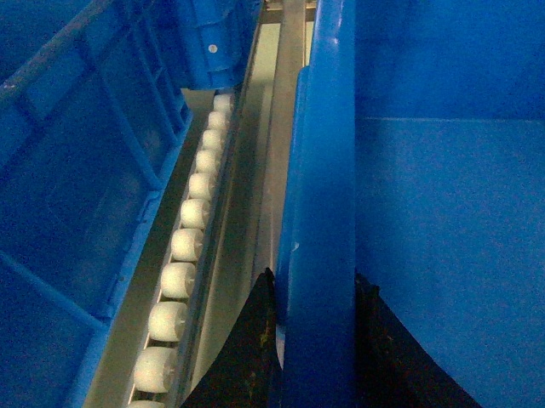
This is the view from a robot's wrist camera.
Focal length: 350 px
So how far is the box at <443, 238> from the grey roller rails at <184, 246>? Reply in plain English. 8.2 inches or so.
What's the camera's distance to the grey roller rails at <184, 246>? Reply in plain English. It's roughly 11.8 inches from the lens.
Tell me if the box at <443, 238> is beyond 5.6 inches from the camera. yes
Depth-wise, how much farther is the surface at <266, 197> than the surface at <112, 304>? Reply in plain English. The surface at <266, 197> is 2.5 inches farther back.
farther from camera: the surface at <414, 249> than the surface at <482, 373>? yes
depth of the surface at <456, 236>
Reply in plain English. Close to 9.9 inches.
